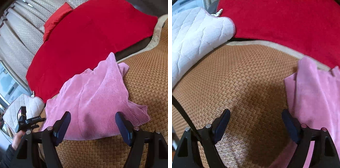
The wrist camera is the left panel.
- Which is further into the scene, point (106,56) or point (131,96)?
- Point (106,56).
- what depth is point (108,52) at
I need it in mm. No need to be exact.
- About 394 mm.
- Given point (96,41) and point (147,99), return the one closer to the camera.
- Point (147,99).
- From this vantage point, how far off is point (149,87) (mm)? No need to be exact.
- About 137 mm.
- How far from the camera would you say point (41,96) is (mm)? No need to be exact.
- About 706 mm.
